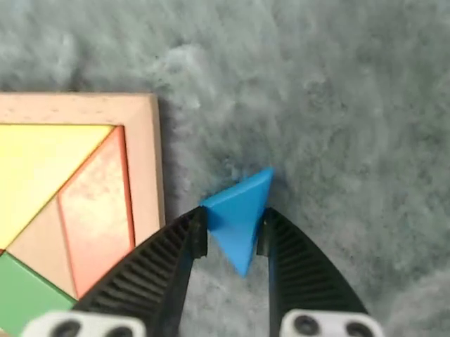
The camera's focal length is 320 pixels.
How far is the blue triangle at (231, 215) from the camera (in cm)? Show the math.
True size ≈ 2.0 cm
Endpoints: (207, 209), (258, 222)
Size in pixels = sqrt((258 - 207)^2 + (222 - 209)^2) = 53 px
Distance = focal length * true size / size in pixels = 320 * 2.0 / 53 = 12.1 cm
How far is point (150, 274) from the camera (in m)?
0.09
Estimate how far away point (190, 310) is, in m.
0.14
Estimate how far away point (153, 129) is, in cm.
11.0
